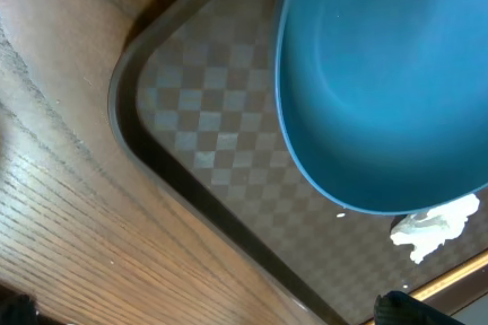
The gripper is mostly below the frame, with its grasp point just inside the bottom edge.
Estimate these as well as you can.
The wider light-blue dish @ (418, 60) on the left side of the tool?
no
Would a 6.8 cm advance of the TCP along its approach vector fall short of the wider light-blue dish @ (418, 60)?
yes
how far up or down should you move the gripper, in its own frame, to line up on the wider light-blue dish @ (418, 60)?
up: 4.3 cm
